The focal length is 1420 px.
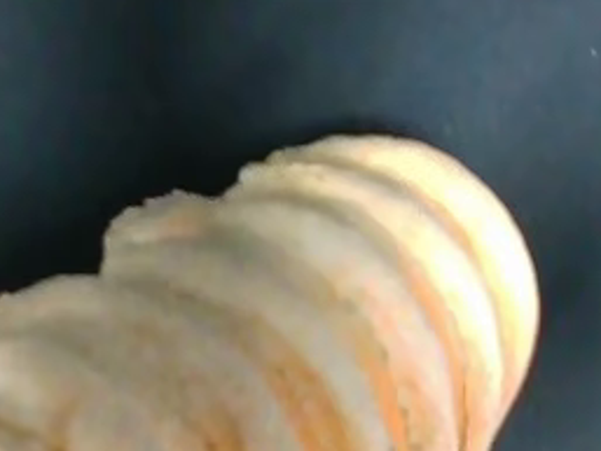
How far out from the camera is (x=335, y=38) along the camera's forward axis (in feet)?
0.683

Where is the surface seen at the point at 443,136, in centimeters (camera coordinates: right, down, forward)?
(2.2, -1.4, 22.4)

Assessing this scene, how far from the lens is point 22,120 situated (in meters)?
0.186

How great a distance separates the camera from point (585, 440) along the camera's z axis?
0.850ft

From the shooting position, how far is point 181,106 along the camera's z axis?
0.198 m

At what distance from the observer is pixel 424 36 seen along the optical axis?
217 millimetres

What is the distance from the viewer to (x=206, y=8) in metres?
0.196

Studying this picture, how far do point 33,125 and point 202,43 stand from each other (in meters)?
0.027

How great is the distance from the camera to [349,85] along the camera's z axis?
212mm

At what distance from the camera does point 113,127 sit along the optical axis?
0.193 metres

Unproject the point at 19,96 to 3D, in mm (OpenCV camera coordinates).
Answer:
(-37, -17, 185)

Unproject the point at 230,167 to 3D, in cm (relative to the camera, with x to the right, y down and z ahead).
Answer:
(-1.0, -0.8, 20.4)

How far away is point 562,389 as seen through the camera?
252mm
